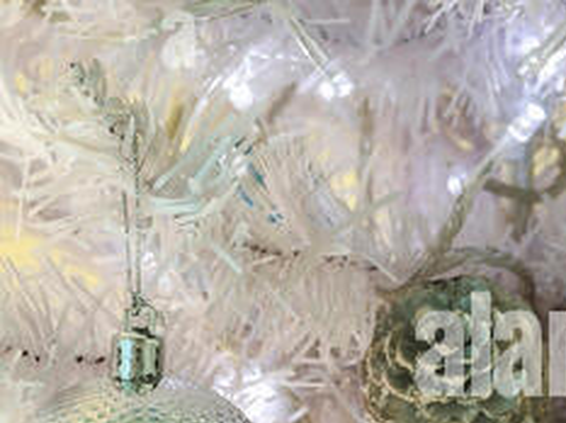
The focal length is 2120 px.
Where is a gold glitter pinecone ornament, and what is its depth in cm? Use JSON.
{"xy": [450, 421], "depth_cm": 49.0}
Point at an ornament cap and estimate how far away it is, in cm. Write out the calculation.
Location: (139, 348)
Opposite edges: (137, 392), (142, 300)
Span in pixels = sqrt((142 - 137)**2 + (392 - 300)**2) = 92 px
Physical span ~ 1.9 cm
Distance = focal length * physical span / span in pixels = 2120 * 1.9 / 92 = 43.8 cm
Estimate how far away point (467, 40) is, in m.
0.539
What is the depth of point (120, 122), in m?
0.418
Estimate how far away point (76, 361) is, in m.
0.484
